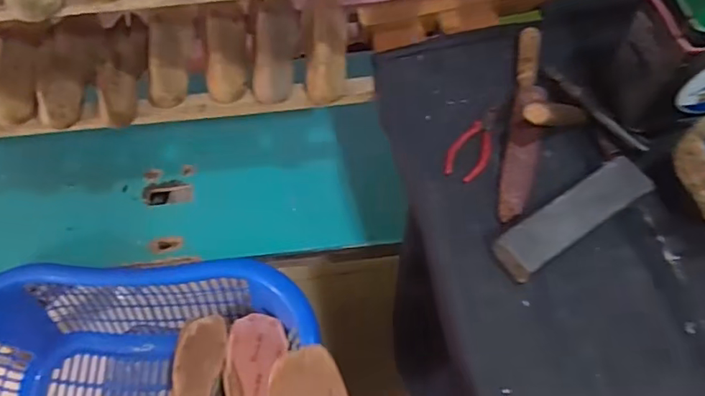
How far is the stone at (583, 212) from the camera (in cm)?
60.1
